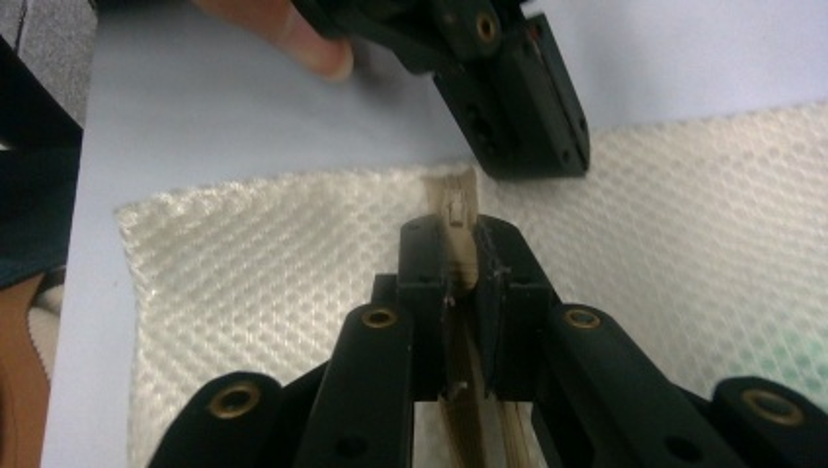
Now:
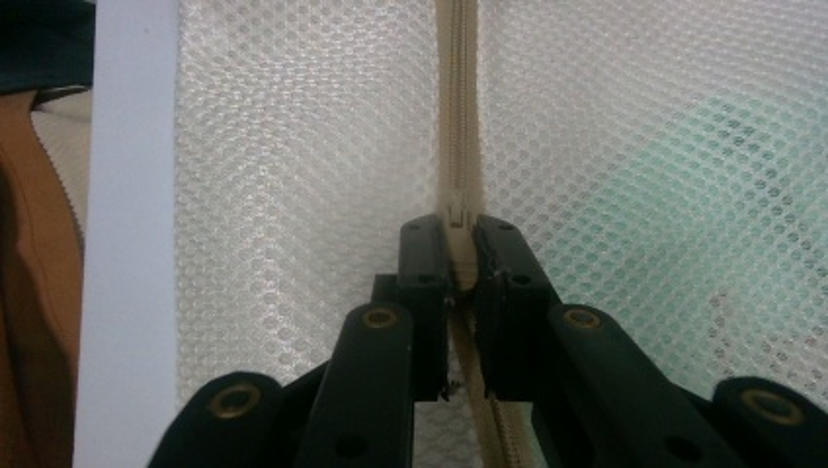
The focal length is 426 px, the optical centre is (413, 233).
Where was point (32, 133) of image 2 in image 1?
[27, 335]
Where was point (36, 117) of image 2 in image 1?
[33, 317]
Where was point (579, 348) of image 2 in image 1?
on the gripper
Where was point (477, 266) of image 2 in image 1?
on the gripper
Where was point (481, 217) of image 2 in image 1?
on the gripper
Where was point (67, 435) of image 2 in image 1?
out of view
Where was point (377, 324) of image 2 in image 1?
on the gripper
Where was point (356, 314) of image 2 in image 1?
on the gripper
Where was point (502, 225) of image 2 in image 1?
on the gripper
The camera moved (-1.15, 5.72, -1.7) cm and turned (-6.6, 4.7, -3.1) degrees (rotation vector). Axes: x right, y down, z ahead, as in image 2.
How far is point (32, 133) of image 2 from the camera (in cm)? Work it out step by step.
In image 1: (27, 335)
Lens distortion: small
Corrected for the turn = (27, 335) rotated by (6.6, -4.7, 3.1) degrees = (-38, 267)
Disparity in y = 267 - 133 = 134 px
Pixels from centre = 267 - 233 = 34 px
Depth = (focal length · move down - pixels from centre · move ahead) / disparity = (426 · 5.72 - 34 · (-1.7)) / 134 = (2436.72 - (-57.8)) / 134 = 2494.52 / 134 = 18.6 cm
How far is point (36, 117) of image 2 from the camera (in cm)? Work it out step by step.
In image 1: (33, 317)
Lens distortion: small
Corrected for the turn = (33, 317) rotated by (6.6, -4.7, 3.1) degrees = (-32, 249)
Disparity in y = 249 - 117 = 132 px
Pixels from centre = 249 - 233 = 16 px
Depth = (focal length · move down - pixels from centre · move ahead) / disparity = (426 · 5.72 - 16 · (-1.7)) / 132 = (2436.72 - (-27.2)) / 132 = 2463.92 / 132 = 18.7 cm
